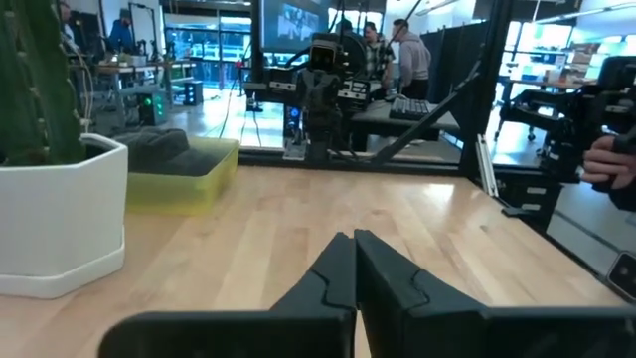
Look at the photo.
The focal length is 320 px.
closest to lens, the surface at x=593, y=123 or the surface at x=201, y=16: The surface at x=593, y=123.
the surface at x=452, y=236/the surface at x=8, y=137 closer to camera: The surface at x=8, y=137.
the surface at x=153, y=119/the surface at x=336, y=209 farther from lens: The surface at x=153, y=119.
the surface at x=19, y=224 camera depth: 291mm.
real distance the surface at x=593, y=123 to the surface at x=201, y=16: 5140mm.
